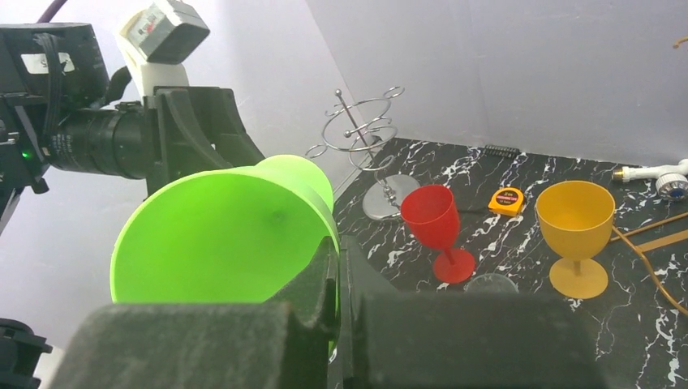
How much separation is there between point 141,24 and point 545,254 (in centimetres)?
61.9

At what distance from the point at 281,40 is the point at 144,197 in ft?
1.539

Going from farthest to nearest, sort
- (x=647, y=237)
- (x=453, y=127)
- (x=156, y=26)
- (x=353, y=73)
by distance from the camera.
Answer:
(x=353, y=73), (x=453, y=127), (x=647, y=237), (x=156, y=26)

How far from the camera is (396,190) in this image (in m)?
0.828

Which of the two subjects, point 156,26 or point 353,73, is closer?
point 156,26

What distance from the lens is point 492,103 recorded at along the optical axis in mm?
728

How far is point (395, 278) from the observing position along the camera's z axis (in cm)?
67.6

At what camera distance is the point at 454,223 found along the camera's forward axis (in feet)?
1.767

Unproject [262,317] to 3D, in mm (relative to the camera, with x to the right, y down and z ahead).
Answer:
(-8, 11, 33)

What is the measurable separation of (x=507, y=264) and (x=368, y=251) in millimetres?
273

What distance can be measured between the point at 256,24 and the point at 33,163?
0.632 meters

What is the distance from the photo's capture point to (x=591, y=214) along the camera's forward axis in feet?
1.512

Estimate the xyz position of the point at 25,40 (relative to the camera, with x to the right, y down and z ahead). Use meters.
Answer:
(-0.222, -0.110, 0.243)

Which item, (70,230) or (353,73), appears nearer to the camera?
(70,230)

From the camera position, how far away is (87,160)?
28.3 cm

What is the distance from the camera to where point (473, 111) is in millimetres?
774

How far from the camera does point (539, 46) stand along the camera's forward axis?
58.9 cm

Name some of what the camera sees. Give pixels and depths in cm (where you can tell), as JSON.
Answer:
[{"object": "orange tape measure", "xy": [509, 198], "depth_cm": 66.7}, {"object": "silver wire stand", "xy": [365, 134]}]
